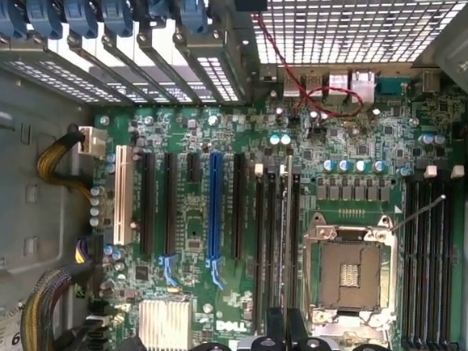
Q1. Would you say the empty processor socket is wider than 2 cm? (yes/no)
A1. Yes.

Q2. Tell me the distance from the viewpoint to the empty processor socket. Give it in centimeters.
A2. 26.9 cm.

